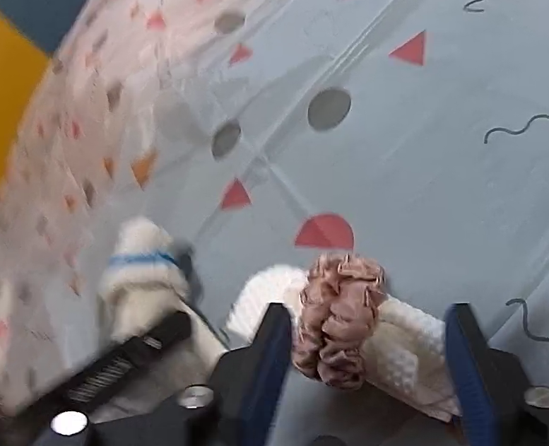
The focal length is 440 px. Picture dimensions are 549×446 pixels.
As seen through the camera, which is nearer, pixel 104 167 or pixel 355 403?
pixel 355 403

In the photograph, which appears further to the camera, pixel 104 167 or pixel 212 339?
pixel 104 167

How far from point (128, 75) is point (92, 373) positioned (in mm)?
317

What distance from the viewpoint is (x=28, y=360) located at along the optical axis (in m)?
0.474

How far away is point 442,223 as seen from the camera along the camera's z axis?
0.607 ft

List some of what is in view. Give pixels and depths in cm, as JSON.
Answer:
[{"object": "towel roll", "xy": [378, 333], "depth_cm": 15.8}]

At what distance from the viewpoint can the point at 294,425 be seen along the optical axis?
20.1 centimetres

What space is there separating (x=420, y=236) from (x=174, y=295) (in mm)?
144

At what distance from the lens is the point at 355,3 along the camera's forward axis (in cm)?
28.6

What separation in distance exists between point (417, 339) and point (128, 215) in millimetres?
270

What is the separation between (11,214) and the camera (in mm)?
772

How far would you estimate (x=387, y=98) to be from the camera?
234 mm

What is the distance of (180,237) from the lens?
1.042 feet

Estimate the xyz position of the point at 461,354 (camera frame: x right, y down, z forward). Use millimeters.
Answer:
(42, 31, 91)

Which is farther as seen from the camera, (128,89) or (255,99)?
(128,89)

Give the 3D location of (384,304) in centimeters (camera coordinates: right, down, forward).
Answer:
(4.1, 3.2, 16.1)

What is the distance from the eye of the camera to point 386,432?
0.168m

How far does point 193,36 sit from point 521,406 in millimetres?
406
